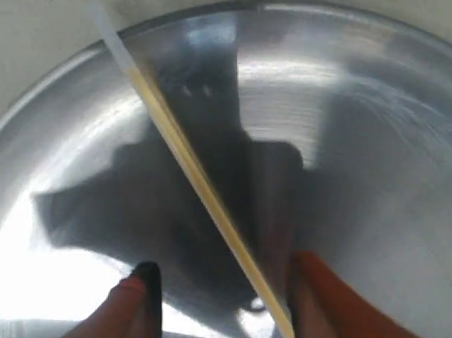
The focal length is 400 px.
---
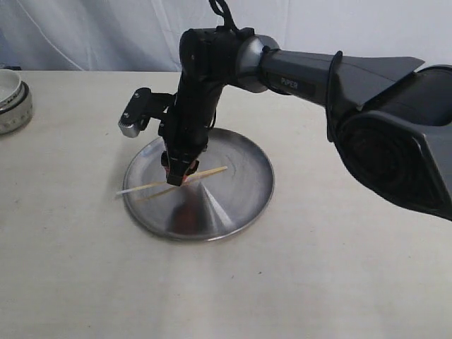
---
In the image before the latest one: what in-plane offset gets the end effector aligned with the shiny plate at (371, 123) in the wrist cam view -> Right by 0.05 meters, then up by 0.04 meters
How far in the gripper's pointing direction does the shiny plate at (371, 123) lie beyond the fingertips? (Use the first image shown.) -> 0.05 meters
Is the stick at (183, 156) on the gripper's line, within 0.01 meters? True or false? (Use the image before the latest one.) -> False
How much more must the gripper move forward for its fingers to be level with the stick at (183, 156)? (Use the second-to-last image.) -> 0.05 meters
